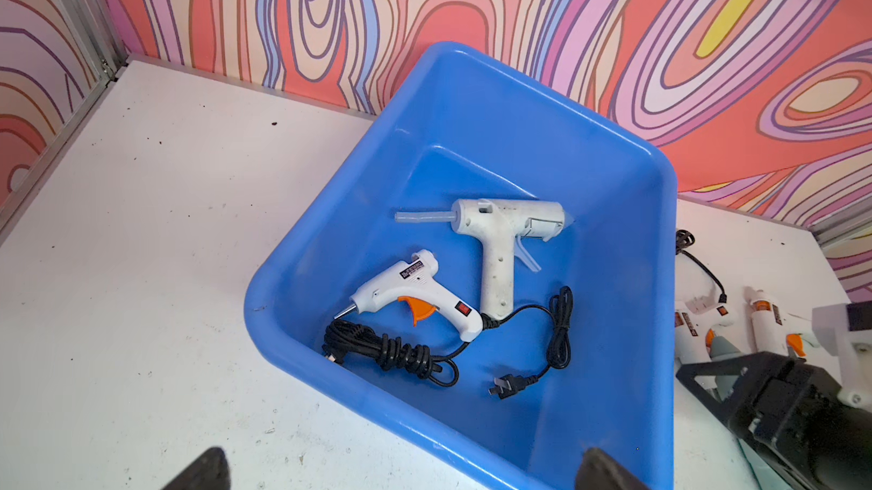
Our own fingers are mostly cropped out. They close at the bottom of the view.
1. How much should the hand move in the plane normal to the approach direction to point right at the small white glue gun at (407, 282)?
right by 0.7 centimeters, then down by 9.7 centimeters
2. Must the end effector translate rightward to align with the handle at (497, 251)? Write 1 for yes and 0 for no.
1
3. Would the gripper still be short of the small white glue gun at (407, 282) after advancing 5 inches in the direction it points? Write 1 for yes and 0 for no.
1
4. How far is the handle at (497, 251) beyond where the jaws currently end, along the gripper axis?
31.9 centimeters
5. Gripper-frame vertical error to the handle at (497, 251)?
down by 8.9 centimeters
